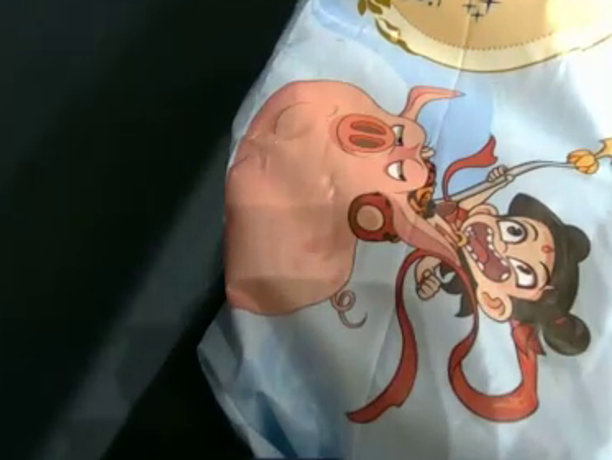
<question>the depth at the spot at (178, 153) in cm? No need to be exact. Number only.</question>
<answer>24</answer>
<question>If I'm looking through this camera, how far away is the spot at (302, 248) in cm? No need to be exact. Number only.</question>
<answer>9</answer>
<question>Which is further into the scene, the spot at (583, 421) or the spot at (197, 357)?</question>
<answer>spot at (197, 357)</answer>
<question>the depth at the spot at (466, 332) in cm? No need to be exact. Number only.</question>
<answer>8</answer>
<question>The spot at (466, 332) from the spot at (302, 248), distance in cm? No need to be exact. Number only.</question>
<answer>3</answer>
